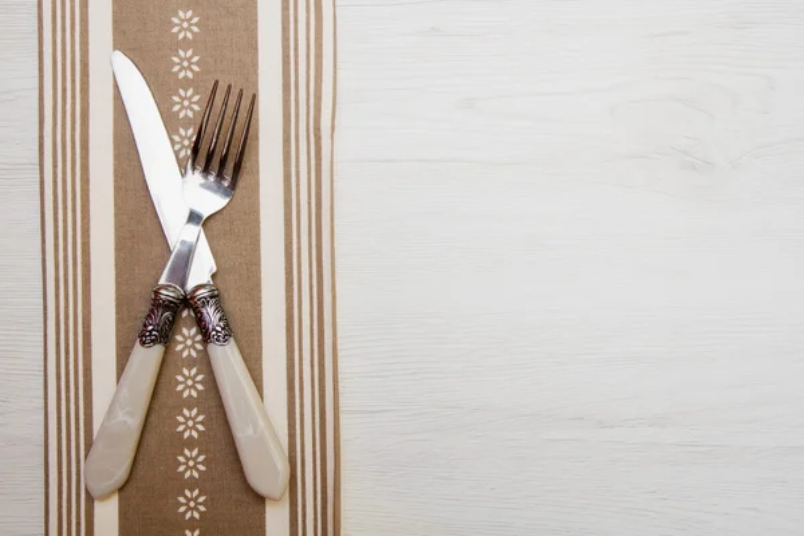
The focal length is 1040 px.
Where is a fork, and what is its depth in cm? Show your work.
Position in the image: (213, 330)
Opposite edges: (113, 491), (217, 85)
Size in pixels = sqrt((217 - 113)^2 + (491 - 85)^2) = 419 px
Physical size ≈ 21.1 cm
Distance = focal length * physical size / size in pixels = 1040 * 21.1 / 419 = 52.4 cm
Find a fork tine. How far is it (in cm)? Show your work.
Position in the image: (243, 144)
Opposite edges: (232, 186), (253, 94)
Size in pixels = sqrt((253 - 232)^2 + (186 - 94)^2) = 94 px
Physical size ≈ 4.8 cm
Distance = focal length * physical size / size in pixels = 1040 * 4.8 / 94 = 53.1 cm
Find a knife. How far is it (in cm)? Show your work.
Position in the image: (141, 369)
Opposite edges: (125, 55), (261, 493)
Size in pixels = sqrt((261 - 125)^2 + (493 - 55)^2) = 459 px
Physical size ≈ 23.2 cm
Distance = focal length * physical size / size in pixels = 1040 * 23.2 / 459 = 52.6 cm
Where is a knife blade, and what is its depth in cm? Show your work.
Position in the image: (160, 161)
Opposite edges: (117, 51), (203, 282)
Size in pixels = sqrt((203 - 117)^2 + (282 - 51)^2) = 246 px
Physical size ≈ 12.5 cm
Distance = focal length * physical size / size in pixels = 1040 * 12.5 / 246 = 52.8 cm
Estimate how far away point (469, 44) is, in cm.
54.9
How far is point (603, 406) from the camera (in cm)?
55.4
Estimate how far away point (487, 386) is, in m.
0.552
